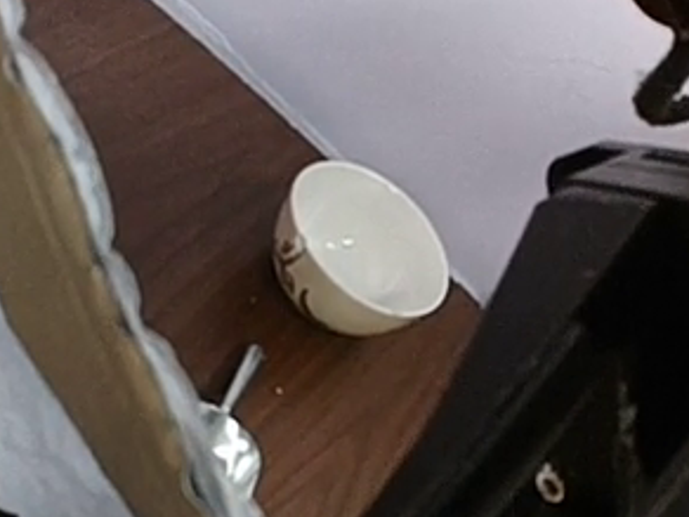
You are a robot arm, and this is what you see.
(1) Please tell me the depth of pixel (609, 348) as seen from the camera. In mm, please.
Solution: 101 millimeters
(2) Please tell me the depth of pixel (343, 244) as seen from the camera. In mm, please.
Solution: 522 millimeters
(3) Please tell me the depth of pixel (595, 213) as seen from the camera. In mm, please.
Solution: 109 millimeters
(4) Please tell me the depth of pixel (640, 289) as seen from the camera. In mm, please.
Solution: 104 millimeters
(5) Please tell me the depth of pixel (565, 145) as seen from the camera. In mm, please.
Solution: 601 millimeters
